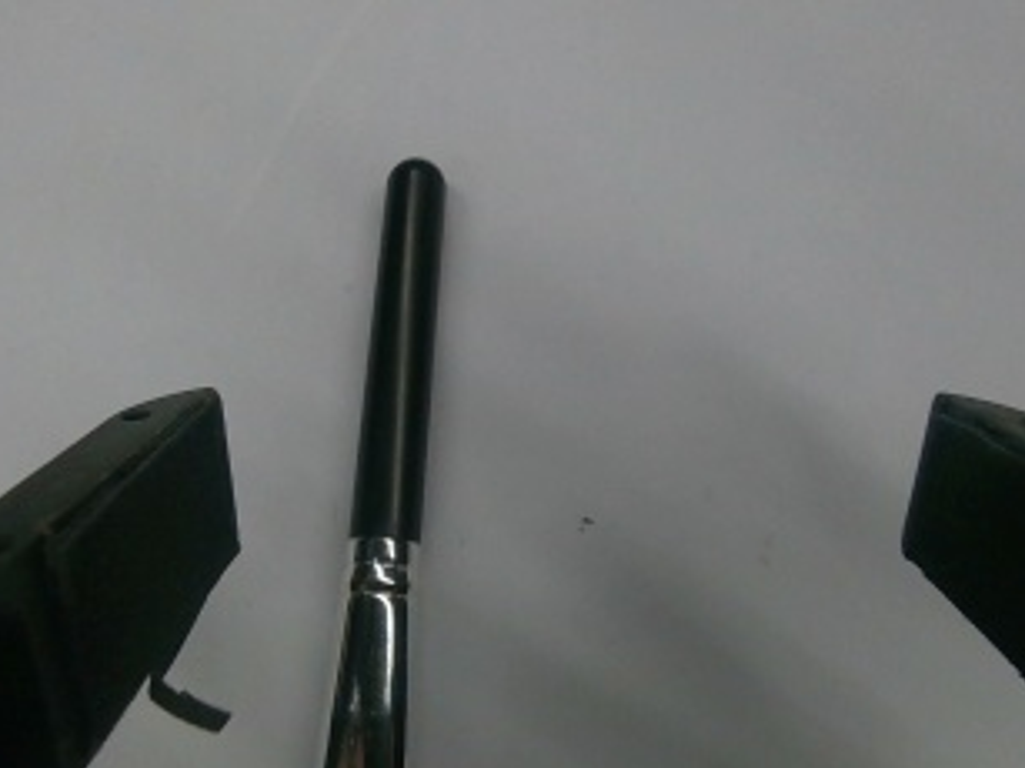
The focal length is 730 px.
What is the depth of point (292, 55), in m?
0.16
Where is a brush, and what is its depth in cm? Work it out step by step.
Pixel: (392, 415)
Opposite edges: (355, 479), (422, 483)
Apparent span = √((422 - 355)² + (483 - 479)²) = 67 px
Actual span ≈ 1.1 cm
Depth = focal length · actual span / apparent span = 730 · 1.1 / 67 = 12.0 cm
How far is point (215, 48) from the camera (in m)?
0.16
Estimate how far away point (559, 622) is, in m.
0.12
